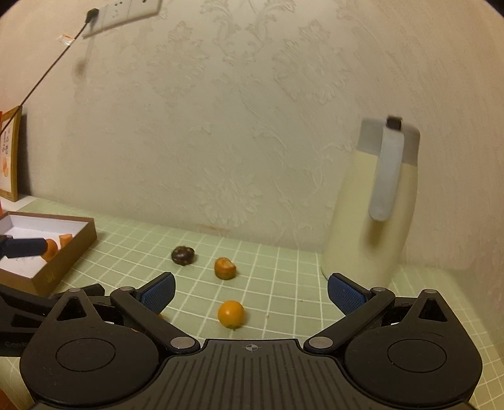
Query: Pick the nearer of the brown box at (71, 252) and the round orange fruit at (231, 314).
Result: That would be the round orange fruit.
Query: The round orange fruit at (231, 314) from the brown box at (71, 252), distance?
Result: About 29.9 centimetres apart.
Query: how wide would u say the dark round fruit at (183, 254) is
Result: About 4.0 centimetres.
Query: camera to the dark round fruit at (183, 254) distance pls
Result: Its depth is about 37.9 centimetres.
